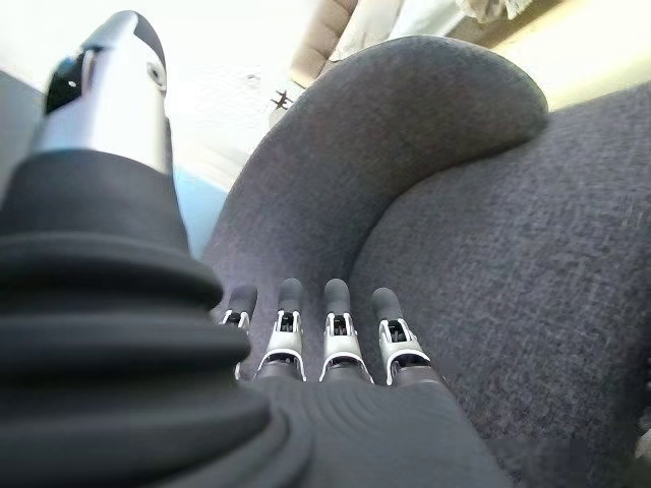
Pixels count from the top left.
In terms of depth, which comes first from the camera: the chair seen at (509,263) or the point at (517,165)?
the chair seen at (509,263)
